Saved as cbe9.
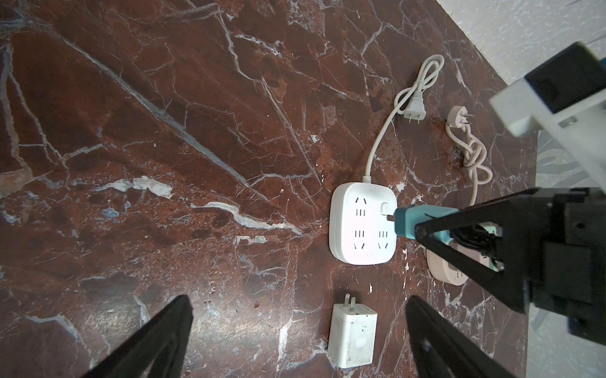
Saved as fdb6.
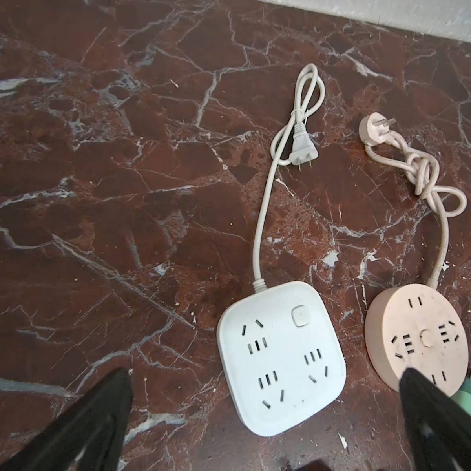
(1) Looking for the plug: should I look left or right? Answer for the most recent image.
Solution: Right
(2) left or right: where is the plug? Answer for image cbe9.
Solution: Right
